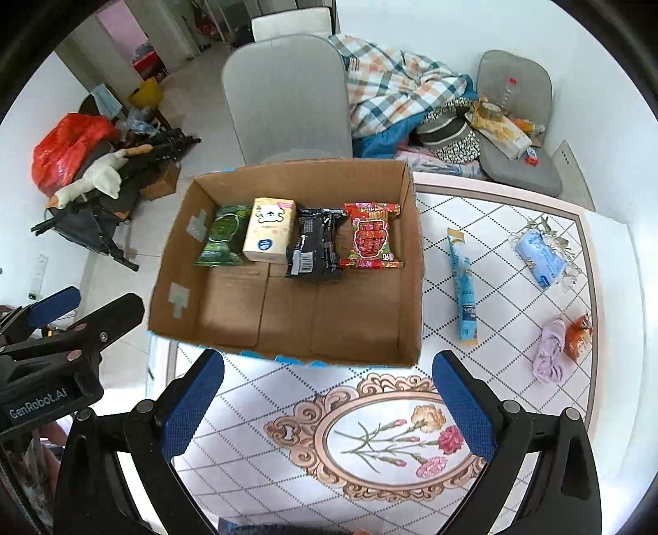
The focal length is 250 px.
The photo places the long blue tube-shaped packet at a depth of 31.7 cm.
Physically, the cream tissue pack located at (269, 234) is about 9.9 cm in length.
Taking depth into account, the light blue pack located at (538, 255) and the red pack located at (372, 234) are 28.0 cm apart.
